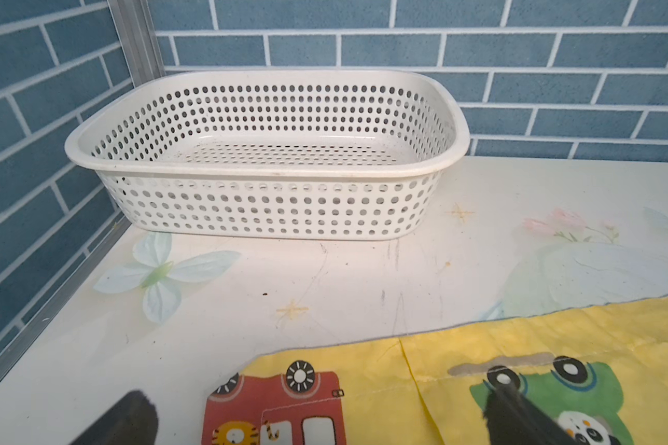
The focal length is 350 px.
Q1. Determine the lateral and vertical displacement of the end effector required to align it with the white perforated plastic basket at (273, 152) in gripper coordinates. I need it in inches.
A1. Left: 2.4 inches, down: 2.8 inches

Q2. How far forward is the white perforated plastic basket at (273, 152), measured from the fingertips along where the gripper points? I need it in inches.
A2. ~13.8 inches

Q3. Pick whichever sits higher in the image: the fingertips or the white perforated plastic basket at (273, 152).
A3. The white perforated plastic basket at (273, 152)

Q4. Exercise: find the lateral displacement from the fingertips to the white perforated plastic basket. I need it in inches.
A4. Left: 2.4 inches

